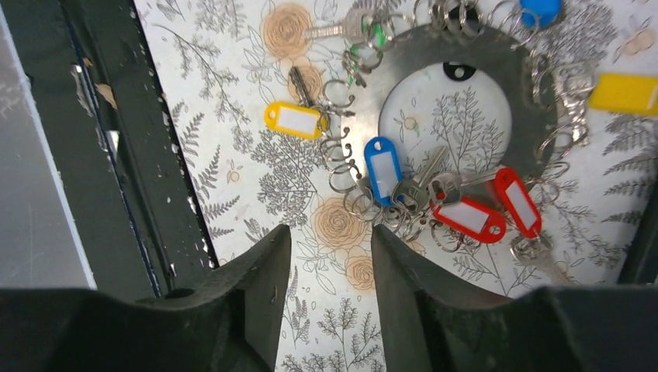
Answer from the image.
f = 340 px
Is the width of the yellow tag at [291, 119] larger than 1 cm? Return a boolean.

true

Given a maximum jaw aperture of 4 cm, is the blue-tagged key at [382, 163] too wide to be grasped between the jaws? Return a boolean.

false

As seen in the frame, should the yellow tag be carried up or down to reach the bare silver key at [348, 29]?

up

